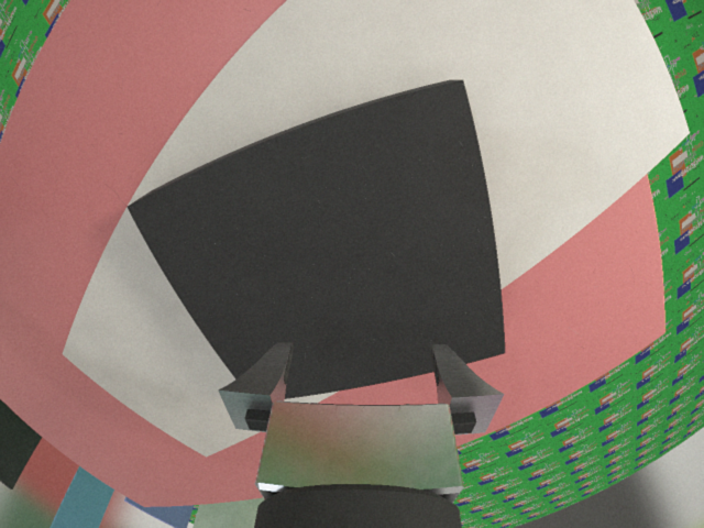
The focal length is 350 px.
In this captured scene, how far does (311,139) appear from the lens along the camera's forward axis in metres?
0.163

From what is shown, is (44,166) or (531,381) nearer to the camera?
(44,166)

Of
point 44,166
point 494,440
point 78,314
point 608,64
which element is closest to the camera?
point 608,64

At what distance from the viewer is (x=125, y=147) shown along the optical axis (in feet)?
0.644

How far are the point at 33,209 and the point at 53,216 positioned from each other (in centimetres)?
3.1

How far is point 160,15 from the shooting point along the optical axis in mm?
152

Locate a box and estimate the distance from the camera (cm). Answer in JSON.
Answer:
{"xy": [340, 243], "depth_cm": 19.2}

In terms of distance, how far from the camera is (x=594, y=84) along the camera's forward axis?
16.1 centimetres

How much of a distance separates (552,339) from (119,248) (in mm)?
375

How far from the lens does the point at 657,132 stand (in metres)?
0.169

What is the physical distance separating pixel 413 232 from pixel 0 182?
0.383 metres

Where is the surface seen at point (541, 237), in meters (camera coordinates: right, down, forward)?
(0.133, -0.019, 0.217)

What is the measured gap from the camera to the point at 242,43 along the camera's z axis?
16.5cm

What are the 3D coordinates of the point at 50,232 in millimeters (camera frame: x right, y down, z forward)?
(-278, -29, 232)

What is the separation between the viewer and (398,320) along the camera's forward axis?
217 mm

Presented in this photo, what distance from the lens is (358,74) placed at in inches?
6.81

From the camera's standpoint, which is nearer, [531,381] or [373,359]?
[373,359]

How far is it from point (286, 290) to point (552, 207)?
0.185m
